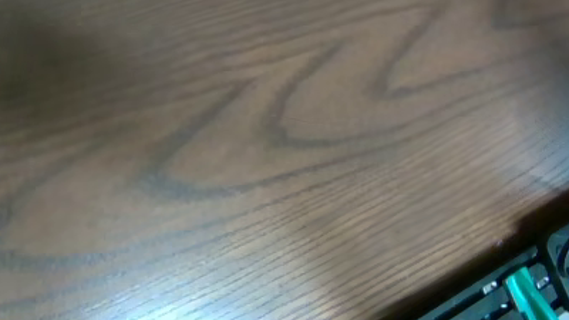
Prompt: The spot at pixel <154, 315> — depth?
Response: 29.0 cm.

Prompt: The spot at pixel <354, 241> — depth?
Response: 35.2 cm.

Prompt: The spot at pixel <147, 266> — depth?
Response: 29.3 cm.

